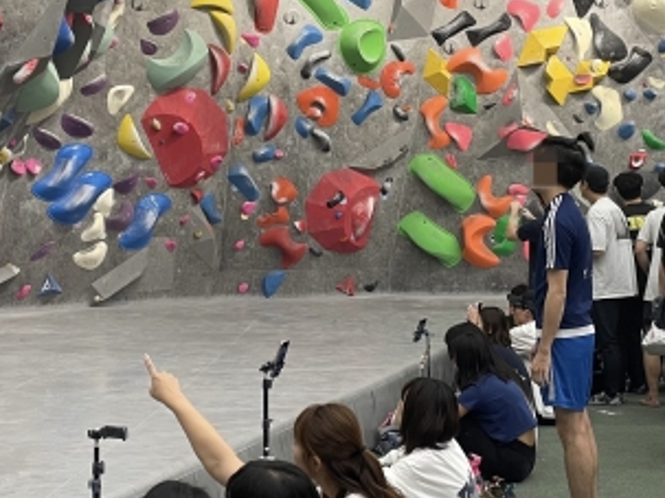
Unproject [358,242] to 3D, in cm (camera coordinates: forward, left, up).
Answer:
(1173, -19, 5)

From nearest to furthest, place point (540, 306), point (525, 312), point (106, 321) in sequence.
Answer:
point (540, 306), point (525, 312), point (106, 321)

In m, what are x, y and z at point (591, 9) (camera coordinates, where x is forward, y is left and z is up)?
(11.62, -1.89, 1.74)

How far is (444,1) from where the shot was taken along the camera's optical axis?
38.5ft

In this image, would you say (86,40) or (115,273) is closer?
(86,40)

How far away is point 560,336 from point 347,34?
20.3 ft

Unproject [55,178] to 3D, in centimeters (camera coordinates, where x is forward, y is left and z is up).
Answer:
(989, 170, 43)

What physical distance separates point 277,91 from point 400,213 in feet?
4.43

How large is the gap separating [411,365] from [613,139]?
4393 mm

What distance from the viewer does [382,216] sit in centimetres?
1187

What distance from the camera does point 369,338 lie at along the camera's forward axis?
29.5 ft

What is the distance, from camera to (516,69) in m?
11.7

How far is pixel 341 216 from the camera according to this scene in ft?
38.0

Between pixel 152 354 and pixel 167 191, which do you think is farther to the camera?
pixel 167 191

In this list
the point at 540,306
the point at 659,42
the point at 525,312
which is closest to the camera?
the point at 540,306

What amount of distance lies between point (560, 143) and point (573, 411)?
0.93m

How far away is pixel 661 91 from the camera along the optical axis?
11569mm

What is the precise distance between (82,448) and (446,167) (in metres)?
6.50

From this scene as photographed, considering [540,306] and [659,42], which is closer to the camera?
[540,306]

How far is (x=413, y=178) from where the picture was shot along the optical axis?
11.8 meters

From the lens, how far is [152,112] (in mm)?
10424

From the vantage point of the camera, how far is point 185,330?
30.6 ft

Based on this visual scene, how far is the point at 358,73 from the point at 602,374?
12.8ft
